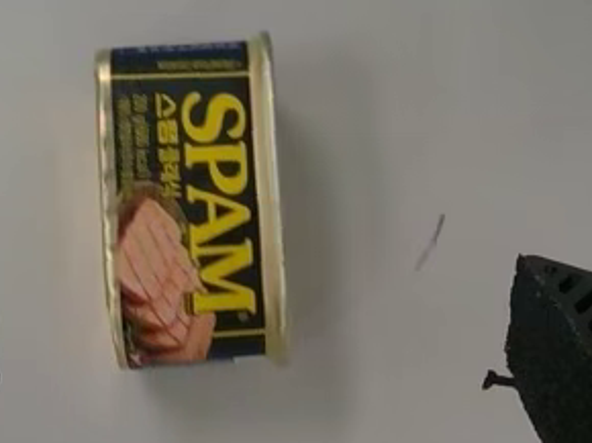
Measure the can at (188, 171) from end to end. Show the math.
Actual size: about 9.1 cm
Edge pixels: (181, 46), (199, 360)
Apparent size = sqrt((199 - 181)^2 + (360 - 46)^2) = 315 px
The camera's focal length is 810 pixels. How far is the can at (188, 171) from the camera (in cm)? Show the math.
Depth = focal length * actual size / apparent size = 810 * 9.1 / 315 = 23.4 cm
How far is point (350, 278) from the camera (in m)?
0.286
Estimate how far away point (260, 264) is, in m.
0.229
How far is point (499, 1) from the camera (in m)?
0.302
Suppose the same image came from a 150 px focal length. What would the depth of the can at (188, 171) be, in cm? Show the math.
Depth = focal length * actual size / apparent size = 150 * 9.1 / 315 = 4.3 cm
